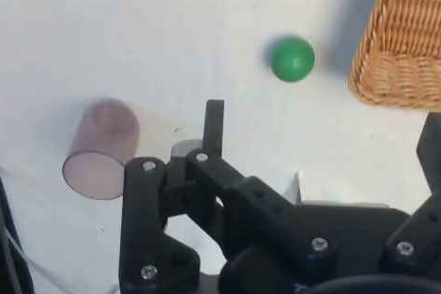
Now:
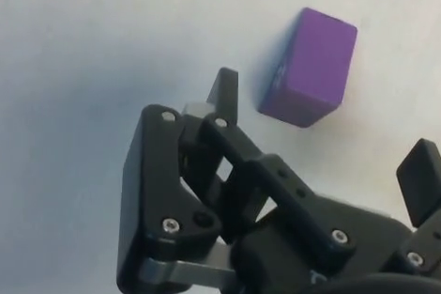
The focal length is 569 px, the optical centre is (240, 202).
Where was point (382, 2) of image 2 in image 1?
out of view
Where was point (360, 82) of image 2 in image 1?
out of view
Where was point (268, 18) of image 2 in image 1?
out of view
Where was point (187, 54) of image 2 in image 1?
out of view
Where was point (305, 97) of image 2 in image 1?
out of view
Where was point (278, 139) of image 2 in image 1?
out of view
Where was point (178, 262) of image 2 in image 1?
moved
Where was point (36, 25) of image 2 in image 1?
out of view
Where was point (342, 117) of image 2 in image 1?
out of view
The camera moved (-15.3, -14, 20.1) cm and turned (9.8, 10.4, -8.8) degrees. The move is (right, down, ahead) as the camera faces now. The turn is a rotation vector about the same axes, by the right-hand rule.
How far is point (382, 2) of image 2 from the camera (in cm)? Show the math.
In image 1: out of view, so can't triangulate
Depth ≈ 27.0 cm
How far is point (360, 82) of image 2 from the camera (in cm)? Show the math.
In image 1: out of view, so can't triangulate
Depth ≈ 29.3 cm
